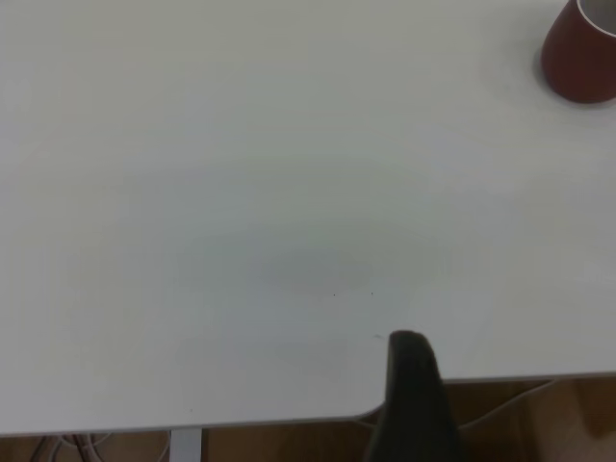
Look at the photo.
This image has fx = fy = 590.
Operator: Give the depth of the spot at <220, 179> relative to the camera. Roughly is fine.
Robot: Roughly 0.53 m.
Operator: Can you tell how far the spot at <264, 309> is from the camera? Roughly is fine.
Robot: Roughly 0.48 m.
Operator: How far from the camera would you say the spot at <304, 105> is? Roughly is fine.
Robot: Roughly 0.56 m.
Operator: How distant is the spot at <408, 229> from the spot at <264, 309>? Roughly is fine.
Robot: Roughly 0.14 m.
